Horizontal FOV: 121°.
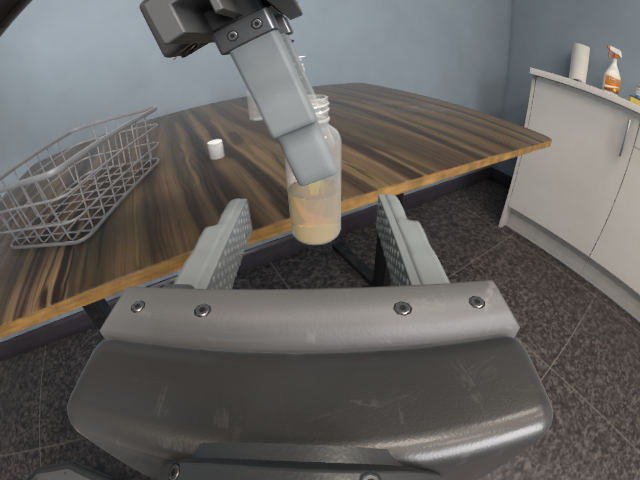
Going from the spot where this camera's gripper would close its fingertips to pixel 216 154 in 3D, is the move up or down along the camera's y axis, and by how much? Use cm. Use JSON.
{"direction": "up", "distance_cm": 10.9}

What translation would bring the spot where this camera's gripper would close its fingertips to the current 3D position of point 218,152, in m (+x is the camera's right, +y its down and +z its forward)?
(-0.144, -0.112, 0.246)

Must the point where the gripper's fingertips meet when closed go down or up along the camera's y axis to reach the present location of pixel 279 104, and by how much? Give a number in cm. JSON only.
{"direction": "up", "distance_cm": 4.2}

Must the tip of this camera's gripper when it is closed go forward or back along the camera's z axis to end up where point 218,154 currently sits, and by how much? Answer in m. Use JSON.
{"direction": "forward", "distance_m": 0.248}

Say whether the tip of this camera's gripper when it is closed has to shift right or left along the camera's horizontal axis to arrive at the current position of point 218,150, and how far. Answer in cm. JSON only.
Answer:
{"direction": "left", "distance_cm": 14.3}

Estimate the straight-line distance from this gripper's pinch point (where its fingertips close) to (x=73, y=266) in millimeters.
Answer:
248

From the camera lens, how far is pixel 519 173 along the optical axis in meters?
1.314

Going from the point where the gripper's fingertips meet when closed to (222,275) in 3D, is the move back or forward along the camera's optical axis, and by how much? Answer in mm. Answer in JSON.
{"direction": "back", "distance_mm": 48}

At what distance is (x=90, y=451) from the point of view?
0.612 m

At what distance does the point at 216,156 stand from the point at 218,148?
0.012 meters

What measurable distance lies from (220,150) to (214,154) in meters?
0.011

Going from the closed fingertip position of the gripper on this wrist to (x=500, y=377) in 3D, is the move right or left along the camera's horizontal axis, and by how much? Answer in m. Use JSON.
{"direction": "right", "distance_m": 0.041}

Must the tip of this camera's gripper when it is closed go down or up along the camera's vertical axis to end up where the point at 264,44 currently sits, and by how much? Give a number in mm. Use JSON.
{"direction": "up", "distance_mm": 64}

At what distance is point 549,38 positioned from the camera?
1.193 metres

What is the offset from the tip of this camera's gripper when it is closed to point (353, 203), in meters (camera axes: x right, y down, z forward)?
(0.038, -0.022, 0.143)

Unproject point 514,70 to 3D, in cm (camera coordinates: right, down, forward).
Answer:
(132.1, -115.1, 152.7)

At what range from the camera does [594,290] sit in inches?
42.36

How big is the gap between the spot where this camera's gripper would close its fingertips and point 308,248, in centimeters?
129.5

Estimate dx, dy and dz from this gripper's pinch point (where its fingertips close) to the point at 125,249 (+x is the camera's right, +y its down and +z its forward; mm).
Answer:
(-180, 24, 81)
